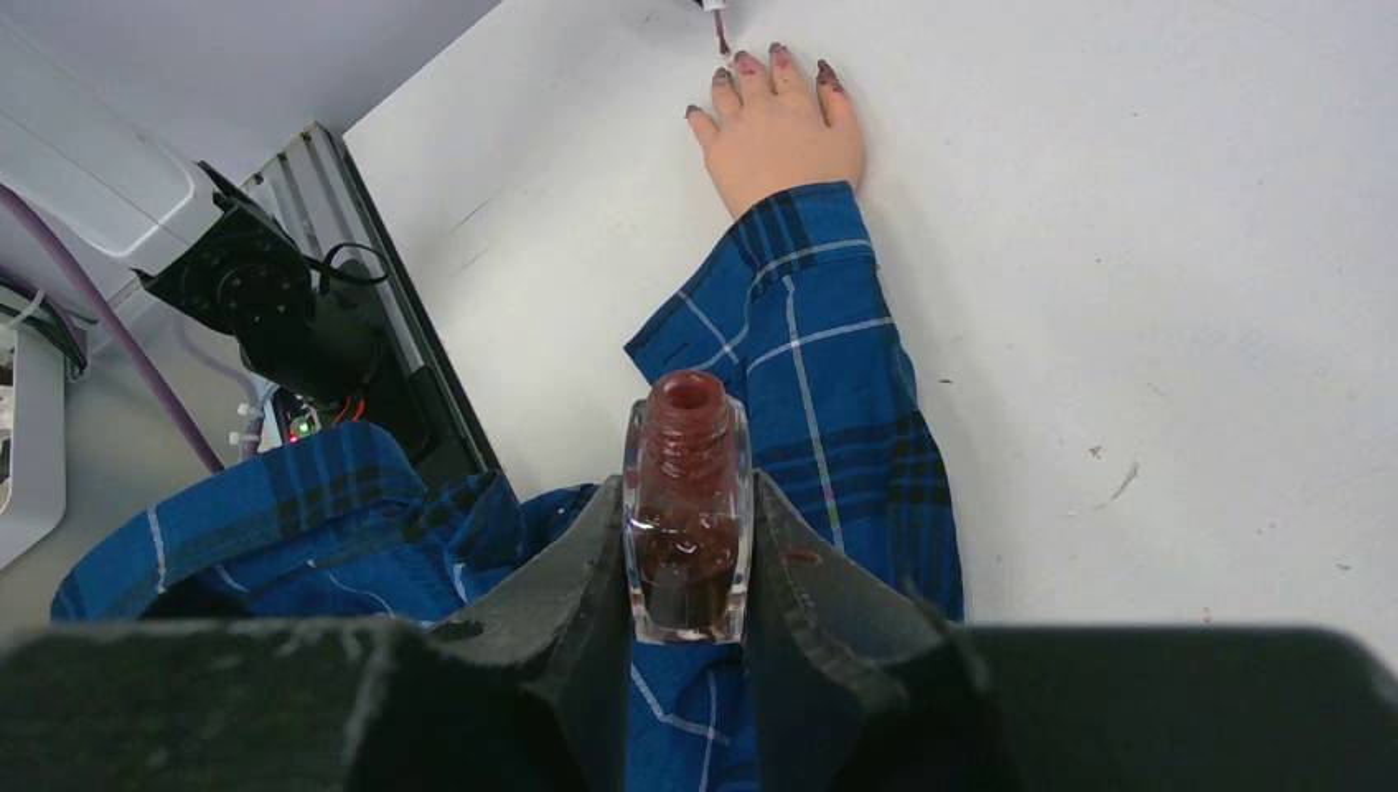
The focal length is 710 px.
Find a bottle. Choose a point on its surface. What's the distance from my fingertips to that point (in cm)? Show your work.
Where the fingertips would meet: at (694, 487), depth ~ 14.9 cm
Bottle: at (686, 479), depth ~ 10.9 cm
Forward = object depth - fingertip depth = 10.9 - 14.9 = -4.0 cm
Right of the fingertips ~ -0.1 cm
Down from the fingertips ~ -0.6 cm
Distance = sqrt(forward**2 + right**2 + down**2) = sqrt((-4.0)**2 + (-0.1)**2 + (-0.6)**2) = 4.0 cm
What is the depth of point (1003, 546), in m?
0.293
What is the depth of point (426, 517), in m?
0.239
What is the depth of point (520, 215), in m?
0.489
